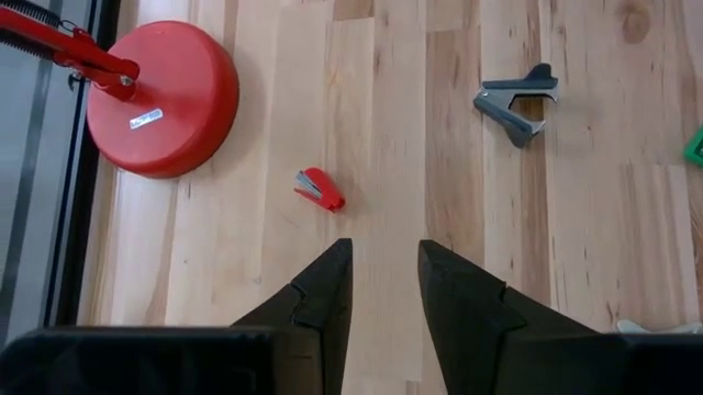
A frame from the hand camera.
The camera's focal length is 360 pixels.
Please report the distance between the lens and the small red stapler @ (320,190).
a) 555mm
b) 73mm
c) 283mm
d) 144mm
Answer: c) 283mm
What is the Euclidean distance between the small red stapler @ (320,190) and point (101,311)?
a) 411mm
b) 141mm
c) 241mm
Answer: c) 241mm
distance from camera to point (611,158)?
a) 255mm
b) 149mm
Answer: a) 255mm
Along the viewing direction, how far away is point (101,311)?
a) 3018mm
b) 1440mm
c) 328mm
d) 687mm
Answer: c) 328mm
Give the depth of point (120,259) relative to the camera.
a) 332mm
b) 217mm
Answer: a) 332mm
